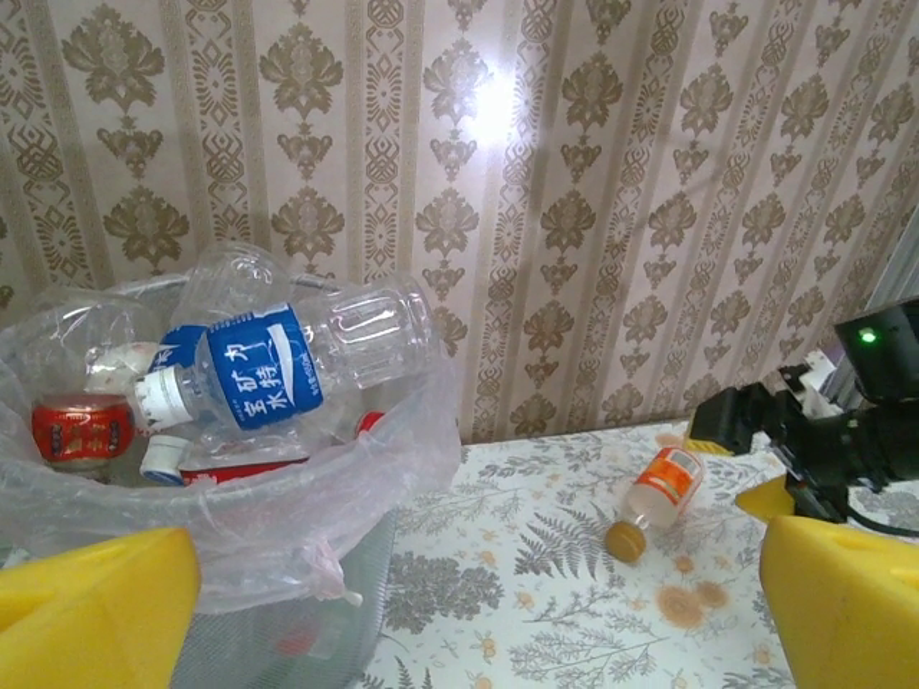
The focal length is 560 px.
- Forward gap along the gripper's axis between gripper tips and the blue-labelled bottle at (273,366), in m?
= 0.185
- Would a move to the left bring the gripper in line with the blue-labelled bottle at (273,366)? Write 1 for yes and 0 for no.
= 1
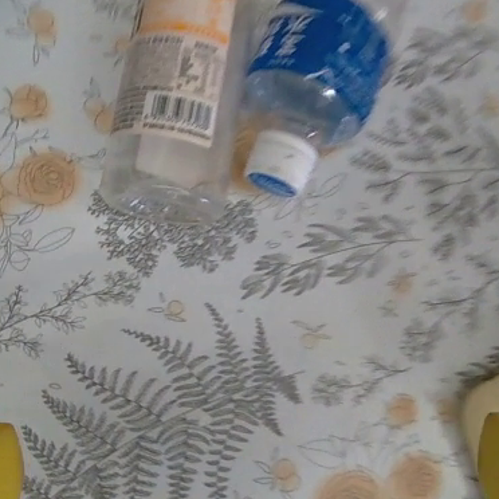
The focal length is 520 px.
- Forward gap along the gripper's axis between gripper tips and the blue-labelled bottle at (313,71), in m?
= 0.172
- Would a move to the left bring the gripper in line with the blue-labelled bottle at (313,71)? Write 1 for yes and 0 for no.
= 0
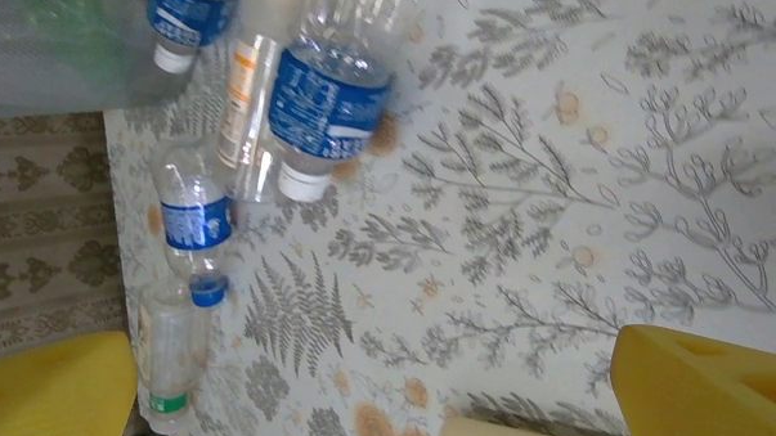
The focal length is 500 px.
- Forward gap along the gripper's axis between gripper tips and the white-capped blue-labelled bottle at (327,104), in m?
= 0.184
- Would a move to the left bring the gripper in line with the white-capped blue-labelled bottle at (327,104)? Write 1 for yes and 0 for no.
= 1
